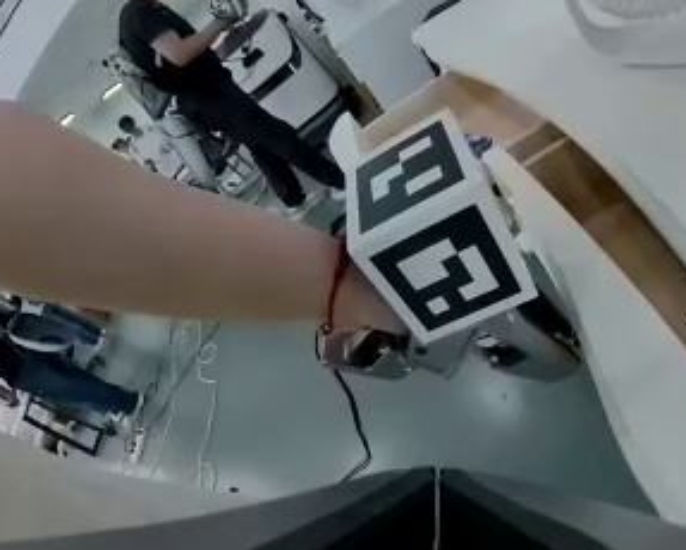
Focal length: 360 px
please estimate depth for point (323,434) About 138.0 cm
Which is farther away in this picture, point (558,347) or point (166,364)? Point (166,364)
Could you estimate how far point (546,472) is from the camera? About 71.3 cm
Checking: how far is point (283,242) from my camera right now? About 18.2 cm
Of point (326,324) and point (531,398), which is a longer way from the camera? Point (531,398)
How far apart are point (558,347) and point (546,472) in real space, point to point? About 75.2 cm
